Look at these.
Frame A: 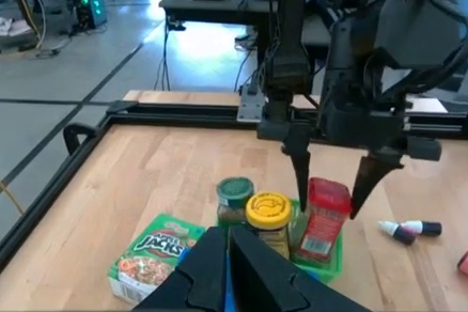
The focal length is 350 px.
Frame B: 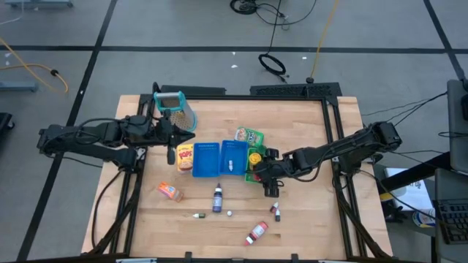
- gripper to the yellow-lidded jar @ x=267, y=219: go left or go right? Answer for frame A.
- right
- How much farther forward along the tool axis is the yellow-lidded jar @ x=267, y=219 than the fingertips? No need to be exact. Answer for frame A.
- about 0.23 meters
